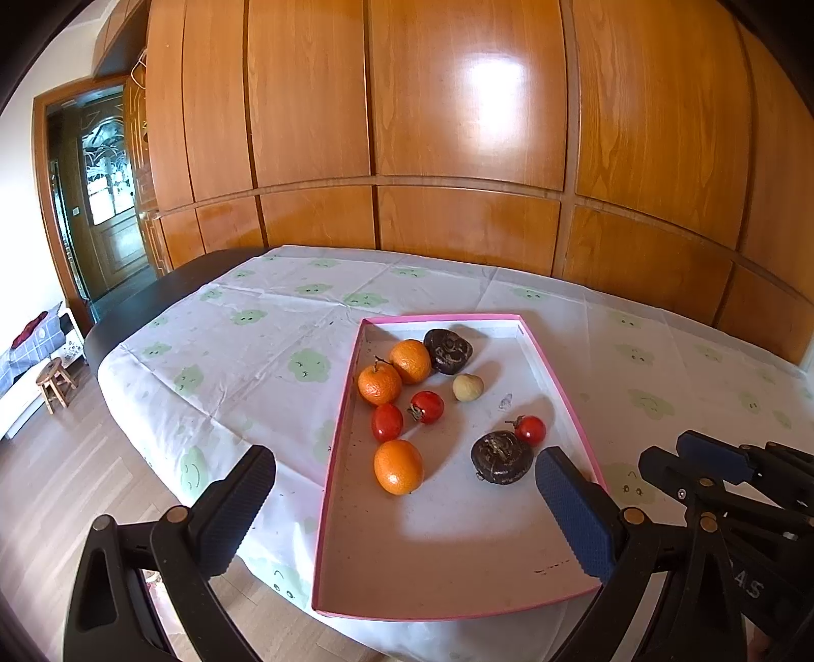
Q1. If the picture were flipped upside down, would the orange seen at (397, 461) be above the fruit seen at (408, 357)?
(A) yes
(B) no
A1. (A)

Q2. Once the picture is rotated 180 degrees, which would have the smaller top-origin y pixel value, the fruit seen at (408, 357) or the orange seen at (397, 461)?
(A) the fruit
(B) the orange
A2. (B)

